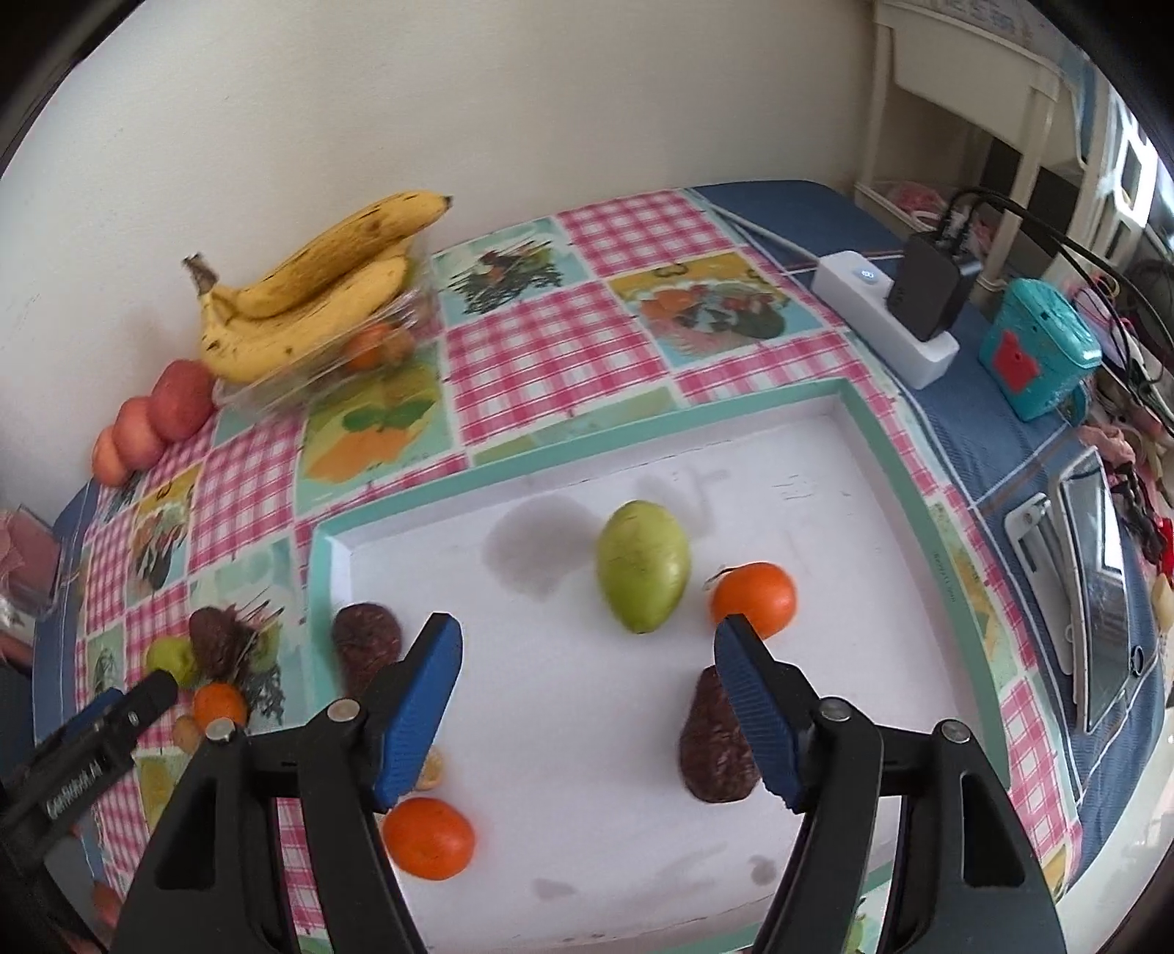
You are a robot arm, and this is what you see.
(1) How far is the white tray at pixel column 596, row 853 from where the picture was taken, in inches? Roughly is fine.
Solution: 6 in
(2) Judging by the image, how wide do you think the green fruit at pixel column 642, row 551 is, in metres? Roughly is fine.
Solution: 0.04 m
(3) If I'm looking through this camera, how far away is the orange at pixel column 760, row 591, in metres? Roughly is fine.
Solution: 0.16 m
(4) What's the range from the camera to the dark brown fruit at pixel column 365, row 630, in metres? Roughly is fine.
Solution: 0.17 m
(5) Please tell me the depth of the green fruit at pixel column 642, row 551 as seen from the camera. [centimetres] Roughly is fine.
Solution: 17 cm
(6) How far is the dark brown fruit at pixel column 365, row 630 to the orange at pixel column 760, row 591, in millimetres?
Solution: 164 mm
